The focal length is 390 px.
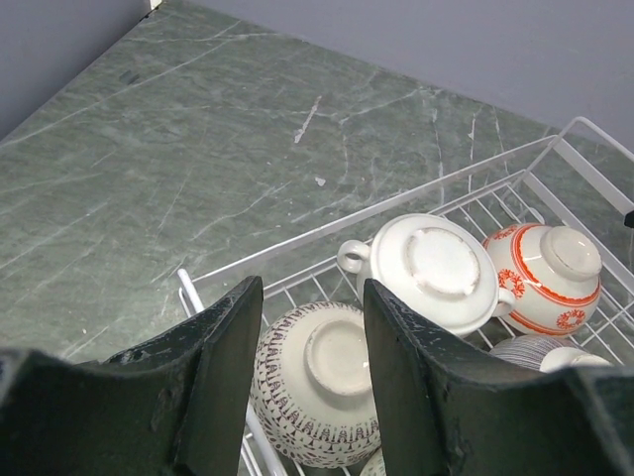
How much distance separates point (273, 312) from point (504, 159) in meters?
0.269

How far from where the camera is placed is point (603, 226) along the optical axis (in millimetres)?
499

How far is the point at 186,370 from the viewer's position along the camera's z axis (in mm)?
77

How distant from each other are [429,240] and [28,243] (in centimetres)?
35.0

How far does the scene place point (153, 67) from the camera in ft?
1.659

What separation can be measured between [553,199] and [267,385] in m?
0.373

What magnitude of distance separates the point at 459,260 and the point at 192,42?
487mm

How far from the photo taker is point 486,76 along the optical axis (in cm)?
57.6

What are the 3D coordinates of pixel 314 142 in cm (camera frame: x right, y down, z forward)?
(-0.2, -12.2, 48.4)

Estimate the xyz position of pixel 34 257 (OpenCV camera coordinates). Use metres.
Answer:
(-0.250, 0.015, 0.340)

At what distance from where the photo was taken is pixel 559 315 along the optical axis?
1.038 feet

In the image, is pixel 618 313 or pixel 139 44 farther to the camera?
pixel 139 44

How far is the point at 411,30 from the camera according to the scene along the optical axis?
55.4cm

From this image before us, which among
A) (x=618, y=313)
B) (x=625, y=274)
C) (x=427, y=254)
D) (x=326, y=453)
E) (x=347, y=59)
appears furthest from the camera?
(x=347, y=59)

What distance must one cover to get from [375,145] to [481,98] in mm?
231

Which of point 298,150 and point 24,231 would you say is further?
point 298,150

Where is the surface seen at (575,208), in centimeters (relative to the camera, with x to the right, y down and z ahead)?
(34.2, -4.2, 50.7)

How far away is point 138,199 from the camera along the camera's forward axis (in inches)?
15.41

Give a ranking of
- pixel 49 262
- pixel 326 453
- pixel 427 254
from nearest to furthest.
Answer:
pixel 326 453 < pixel 427 254 < pixel 49 262

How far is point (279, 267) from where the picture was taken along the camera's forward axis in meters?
0.379

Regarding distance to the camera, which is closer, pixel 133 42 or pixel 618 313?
pixel 618 313

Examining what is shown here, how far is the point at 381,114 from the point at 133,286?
1.268ft

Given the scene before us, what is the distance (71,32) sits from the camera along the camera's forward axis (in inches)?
19.13
